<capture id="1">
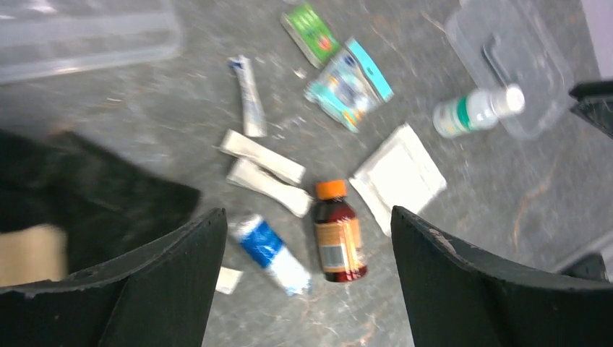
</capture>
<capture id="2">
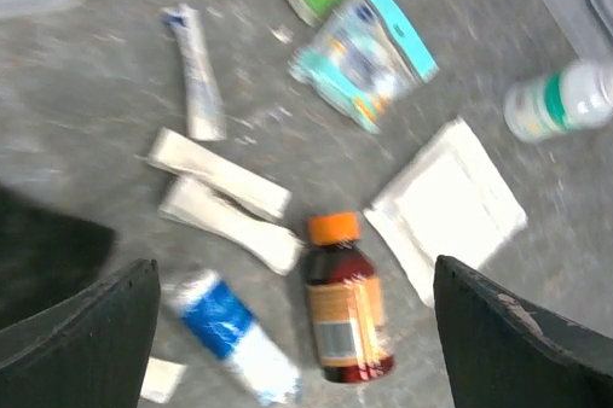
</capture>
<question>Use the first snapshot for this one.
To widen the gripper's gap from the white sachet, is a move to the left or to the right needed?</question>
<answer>left</answer>
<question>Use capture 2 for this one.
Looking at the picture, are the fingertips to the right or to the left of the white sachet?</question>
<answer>left</answer>
